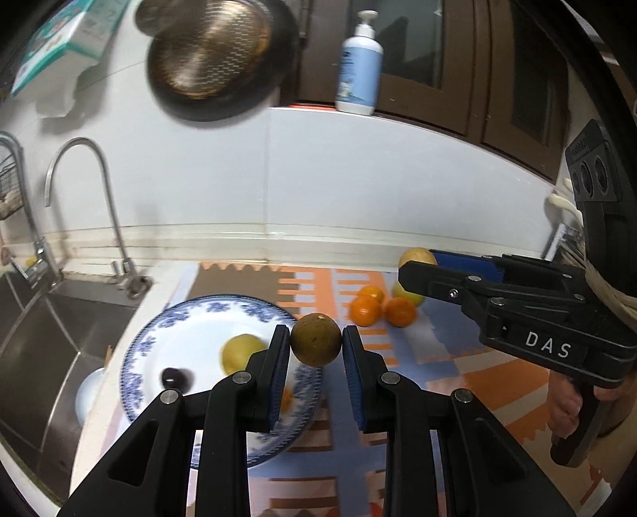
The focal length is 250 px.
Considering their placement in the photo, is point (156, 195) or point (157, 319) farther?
point (156, 195)

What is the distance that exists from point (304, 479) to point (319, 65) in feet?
1.728

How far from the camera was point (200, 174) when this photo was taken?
327 mm

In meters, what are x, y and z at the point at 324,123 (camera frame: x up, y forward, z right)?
(0.208, 0.301, 0.012)

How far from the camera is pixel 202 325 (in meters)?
0.269

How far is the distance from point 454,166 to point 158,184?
49.6 centimetres

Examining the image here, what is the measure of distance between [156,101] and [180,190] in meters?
0.159

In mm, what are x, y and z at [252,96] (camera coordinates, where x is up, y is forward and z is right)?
(228, 255, -84)

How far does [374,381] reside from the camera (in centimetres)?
7.6

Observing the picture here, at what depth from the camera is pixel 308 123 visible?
300 mm

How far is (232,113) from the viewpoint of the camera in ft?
0.897

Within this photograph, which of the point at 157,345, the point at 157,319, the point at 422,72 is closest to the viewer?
the point at 157,345

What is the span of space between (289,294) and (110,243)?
14.94 inches

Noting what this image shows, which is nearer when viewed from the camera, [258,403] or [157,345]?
[258,403]

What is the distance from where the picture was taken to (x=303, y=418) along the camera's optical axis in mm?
183

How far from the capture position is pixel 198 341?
0.819ft

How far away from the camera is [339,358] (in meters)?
0.257

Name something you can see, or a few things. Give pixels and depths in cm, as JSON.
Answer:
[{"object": "brown-green round fruit", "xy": [315, 339], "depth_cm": 10.9}, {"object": "faucet", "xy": [111, 203], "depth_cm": 24.0}, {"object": "patterned mat", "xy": [438, 358], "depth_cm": 26.2}, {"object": "lotion bottle", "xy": [358, 64], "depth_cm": 25.3}, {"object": "yellow fruit", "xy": [241, 352], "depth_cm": 20.1}, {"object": "blue-and-white plate", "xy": [159, 330], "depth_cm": 24.4}]
